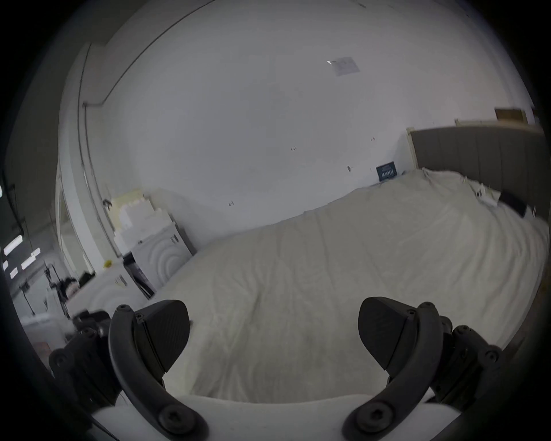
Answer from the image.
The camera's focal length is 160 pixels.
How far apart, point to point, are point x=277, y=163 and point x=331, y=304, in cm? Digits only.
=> 103.7
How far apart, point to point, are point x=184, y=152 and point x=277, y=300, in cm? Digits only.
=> 139.8
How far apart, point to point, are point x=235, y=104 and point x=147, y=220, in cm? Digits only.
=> 119.8
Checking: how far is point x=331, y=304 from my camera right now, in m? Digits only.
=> 0.388
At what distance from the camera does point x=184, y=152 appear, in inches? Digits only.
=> 48.2
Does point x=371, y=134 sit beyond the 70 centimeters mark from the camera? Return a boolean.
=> true
